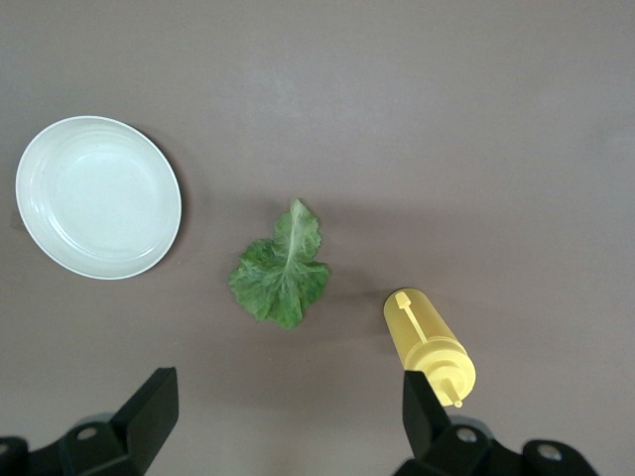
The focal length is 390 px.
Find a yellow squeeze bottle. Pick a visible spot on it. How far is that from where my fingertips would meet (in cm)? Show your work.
Where the fingertips would meet: pixel (294, 379), depth ~ 16.4 cm
Yellow squeeze bottle: pixel (429, 349), depth ~ 36.0 cm
Ahead = object depth - fingertip depth = 36.0 - 16.4 = 19.6 cm
Right of the fingertips ~ 11.4 cm
Down from the fingertips ~ 4.4 cm
Straight-line distance = sqrt(ahead**2 + right**2 + down**2) = sqrt(19.6**2 + 11.4**2 + 4.4**2) = 23.1 cm
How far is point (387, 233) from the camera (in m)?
0.492
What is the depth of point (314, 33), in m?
0.438
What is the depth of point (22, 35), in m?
0.440
